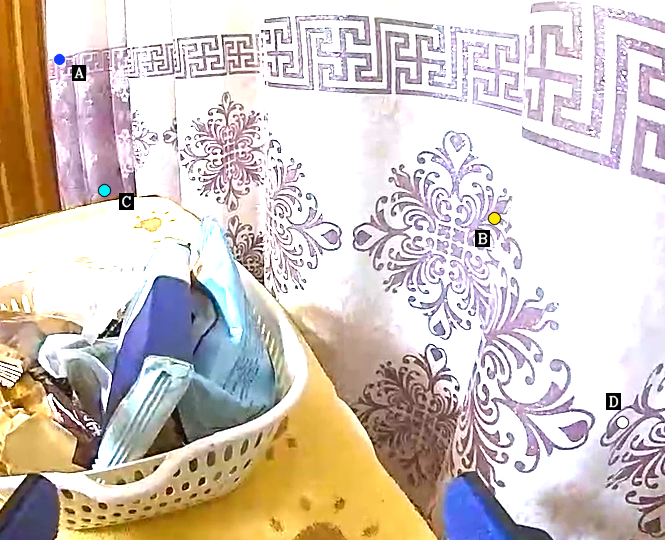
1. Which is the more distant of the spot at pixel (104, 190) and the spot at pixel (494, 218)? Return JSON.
{"result": "spot at pixel (104, 190)"}
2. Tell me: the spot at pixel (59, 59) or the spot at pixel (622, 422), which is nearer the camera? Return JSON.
{"result": "spot at pixel (622, 422)"}
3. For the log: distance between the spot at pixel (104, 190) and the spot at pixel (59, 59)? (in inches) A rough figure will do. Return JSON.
{"result_in": 13}
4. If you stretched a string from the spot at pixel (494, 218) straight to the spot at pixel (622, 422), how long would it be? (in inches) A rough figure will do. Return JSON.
{"result_in": 7}
